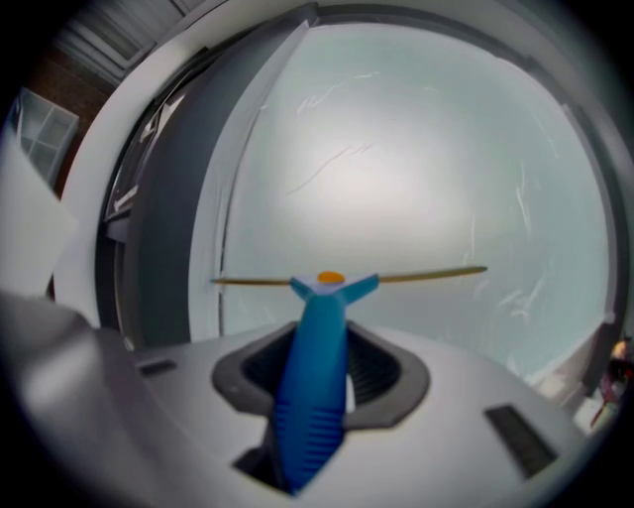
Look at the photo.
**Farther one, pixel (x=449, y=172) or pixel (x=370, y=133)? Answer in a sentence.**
Pixel (x=370, y=133) is further away.

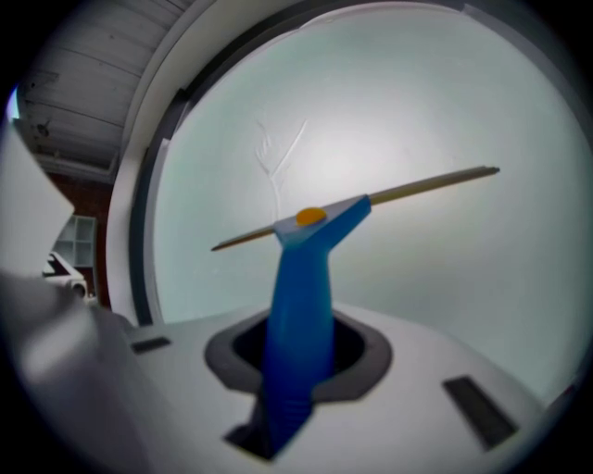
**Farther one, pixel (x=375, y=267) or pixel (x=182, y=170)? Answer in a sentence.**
Pixel (x=182, y=170) is further away.

